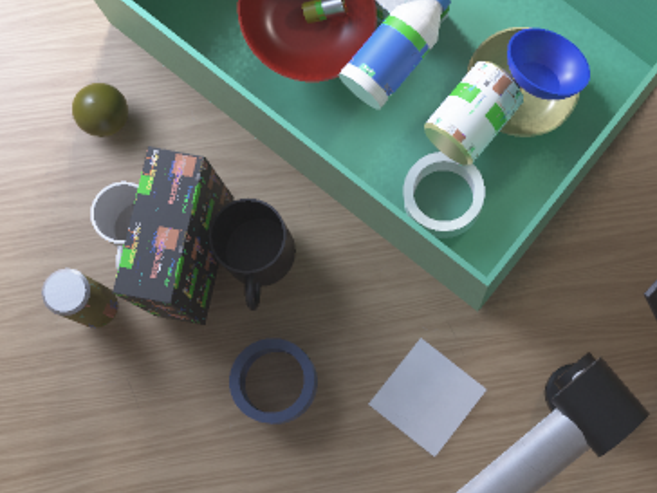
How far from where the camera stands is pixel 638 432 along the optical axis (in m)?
1.423

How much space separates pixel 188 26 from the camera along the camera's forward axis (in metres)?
1.555

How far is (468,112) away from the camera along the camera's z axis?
1.383 m

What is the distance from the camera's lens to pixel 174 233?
1298 mm

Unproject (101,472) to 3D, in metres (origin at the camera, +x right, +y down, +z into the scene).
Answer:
(-0.268, 0.269, 1.465)

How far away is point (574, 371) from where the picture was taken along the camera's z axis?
1.276 meters

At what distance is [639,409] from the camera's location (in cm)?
89.2

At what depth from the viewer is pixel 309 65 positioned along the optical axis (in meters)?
1.481

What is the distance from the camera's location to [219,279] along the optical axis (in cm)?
149.6

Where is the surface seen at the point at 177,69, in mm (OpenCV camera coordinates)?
(-184, -218, 1492)

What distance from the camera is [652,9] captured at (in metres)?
1.363
